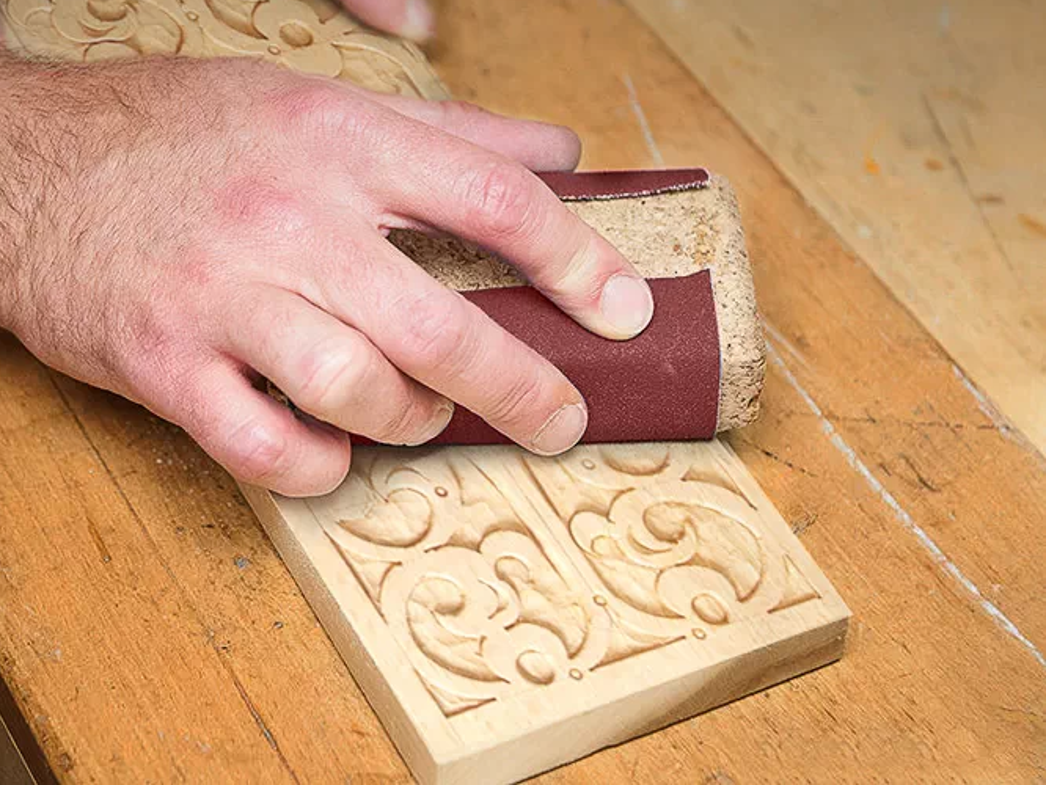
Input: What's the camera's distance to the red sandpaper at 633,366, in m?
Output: 0.525 m
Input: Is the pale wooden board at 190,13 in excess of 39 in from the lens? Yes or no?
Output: no
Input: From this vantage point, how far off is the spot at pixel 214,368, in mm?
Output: 511 mm
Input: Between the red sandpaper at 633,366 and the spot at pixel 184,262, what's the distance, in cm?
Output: 11.0 cm
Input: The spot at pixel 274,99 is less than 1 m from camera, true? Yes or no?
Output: yes
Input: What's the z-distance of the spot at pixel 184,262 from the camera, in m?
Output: 0.513 m
